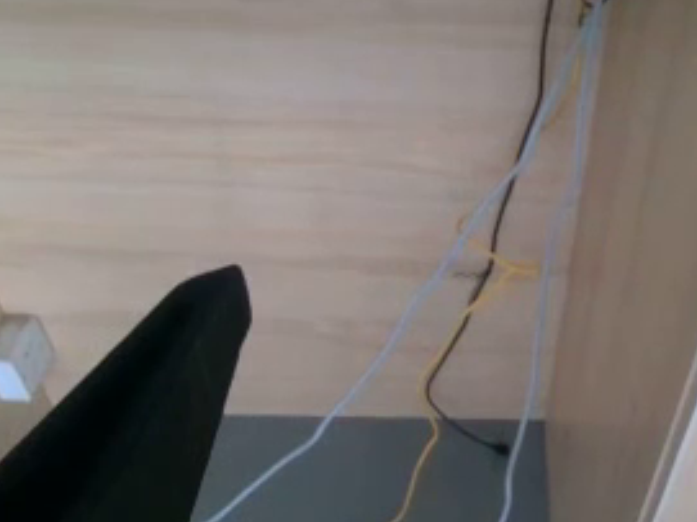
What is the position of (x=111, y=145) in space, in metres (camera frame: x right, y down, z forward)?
(-0.264, -0.130, 1.078)

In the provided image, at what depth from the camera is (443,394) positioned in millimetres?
1298

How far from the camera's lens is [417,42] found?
0.925 meters

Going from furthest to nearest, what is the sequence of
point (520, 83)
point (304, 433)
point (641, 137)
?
point (304, 433)
point (520, 83)
point (641, 137)

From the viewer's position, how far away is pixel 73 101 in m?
1.044

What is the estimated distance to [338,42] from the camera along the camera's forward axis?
0.942m

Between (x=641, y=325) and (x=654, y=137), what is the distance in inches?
5.70

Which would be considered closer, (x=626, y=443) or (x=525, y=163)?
(x=626, y=443)

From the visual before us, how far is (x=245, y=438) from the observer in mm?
1353

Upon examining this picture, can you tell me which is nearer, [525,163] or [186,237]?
[525,163]

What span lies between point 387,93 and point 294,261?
0.945ft

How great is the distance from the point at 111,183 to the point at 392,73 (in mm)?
382

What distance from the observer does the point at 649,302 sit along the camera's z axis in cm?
62.4

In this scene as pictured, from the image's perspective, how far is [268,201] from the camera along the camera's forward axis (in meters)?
1.100

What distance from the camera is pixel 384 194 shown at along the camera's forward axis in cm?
106.6

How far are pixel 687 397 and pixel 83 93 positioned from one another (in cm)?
77.8

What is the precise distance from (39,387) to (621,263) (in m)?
0.933

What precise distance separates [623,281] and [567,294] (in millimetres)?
365

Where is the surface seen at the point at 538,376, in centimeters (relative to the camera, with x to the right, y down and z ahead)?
(28.0, 17.2, 122.8)

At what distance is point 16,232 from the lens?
119.4 cm

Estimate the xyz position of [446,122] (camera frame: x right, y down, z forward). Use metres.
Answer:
(0.114, -0.155, 0.983)

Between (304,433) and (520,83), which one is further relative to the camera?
(304,433)

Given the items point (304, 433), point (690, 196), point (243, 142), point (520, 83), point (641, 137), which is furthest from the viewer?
point (304, 433)
